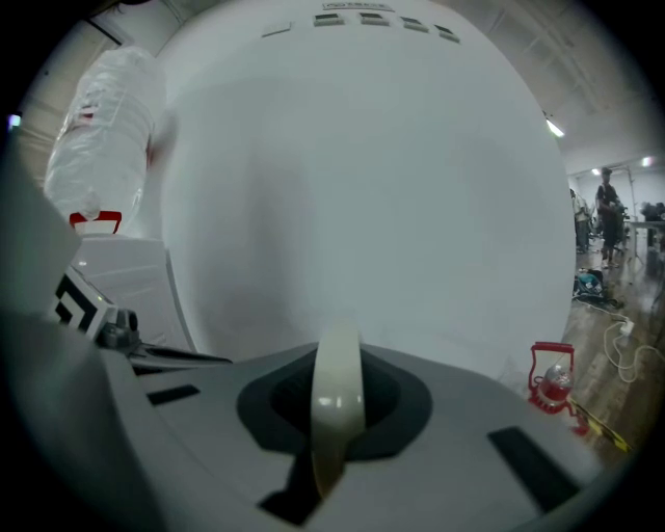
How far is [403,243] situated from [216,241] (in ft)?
0.993

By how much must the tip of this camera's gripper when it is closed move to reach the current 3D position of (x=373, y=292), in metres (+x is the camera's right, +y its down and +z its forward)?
(0.064, -0.011, 0.126)

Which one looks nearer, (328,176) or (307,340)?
(328,176)

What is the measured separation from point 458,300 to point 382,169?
25.1 centimetres

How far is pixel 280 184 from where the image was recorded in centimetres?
21.4

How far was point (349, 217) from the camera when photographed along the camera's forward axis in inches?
8.64

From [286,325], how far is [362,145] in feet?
1.007

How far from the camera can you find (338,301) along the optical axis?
0.236 m

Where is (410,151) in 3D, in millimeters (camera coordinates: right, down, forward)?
(114, -172, 194)

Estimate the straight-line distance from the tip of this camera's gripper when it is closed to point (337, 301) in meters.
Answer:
0.130

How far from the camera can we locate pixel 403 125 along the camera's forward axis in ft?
0.613

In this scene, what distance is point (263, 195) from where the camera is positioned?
217 millimetres

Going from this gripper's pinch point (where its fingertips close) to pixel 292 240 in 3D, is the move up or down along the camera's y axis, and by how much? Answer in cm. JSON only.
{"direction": "up", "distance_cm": 8.9}

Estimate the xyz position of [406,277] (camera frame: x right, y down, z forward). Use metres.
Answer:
(0.109, 0.020, 0.229)

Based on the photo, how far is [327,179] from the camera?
0.696ft

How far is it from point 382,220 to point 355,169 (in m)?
0.085

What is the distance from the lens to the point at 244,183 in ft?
0.702

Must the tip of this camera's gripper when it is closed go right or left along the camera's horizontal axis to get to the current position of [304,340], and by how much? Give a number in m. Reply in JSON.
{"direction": "left", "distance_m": 0.045}

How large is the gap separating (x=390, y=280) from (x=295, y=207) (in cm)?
17.8

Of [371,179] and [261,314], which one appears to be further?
[261,314]

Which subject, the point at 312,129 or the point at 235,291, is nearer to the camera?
the point at 312,129

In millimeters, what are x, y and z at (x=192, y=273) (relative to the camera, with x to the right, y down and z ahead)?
(-272, 17, 237)

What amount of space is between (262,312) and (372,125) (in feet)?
1.150

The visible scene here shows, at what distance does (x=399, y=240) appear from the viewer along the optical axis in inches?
8.70

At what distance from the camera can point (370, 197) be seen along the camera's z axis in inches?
8.41
